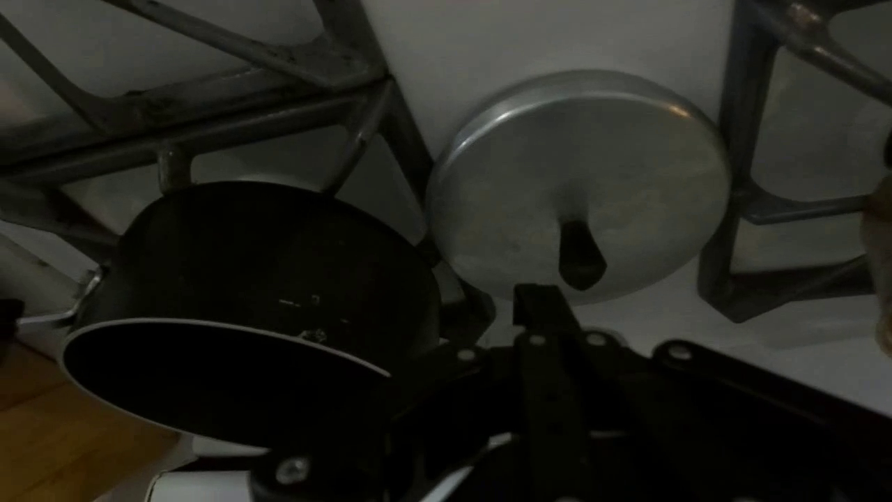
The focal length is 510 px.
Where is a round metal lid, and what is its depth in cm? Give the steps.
Position in the image: (626, 161)
Edges: (429, 222), (725, 152)
Span in pixels = sqrt((725 - 429)^2 + (222 - 152)^2) = 304 px
True span: about 14.7 cm
Depth = focal length * true span / span in pixels = 510 * 14.7 / 304 = 24.7 cm
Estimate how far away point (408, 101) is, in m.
0.252
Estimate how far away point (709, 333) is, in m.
0.390
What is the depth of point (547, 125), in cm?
22.8
